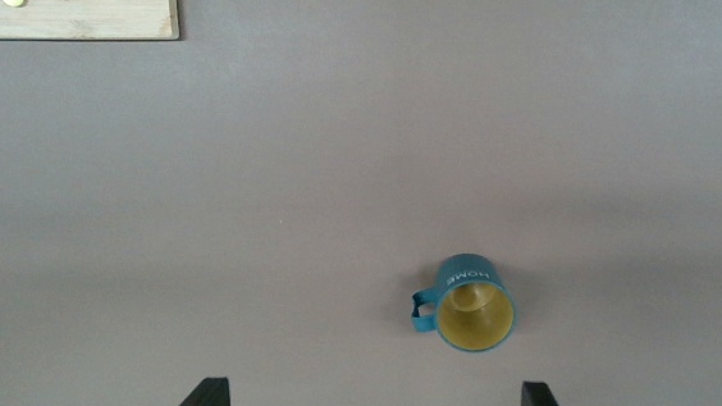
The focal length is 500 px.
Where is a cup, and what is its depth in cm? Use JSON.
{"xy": [474, 309], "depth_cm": 60.2}
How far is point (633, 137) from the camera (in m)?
0.554
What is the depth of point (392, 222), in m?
0.582
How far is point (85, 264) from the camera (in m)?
0.599
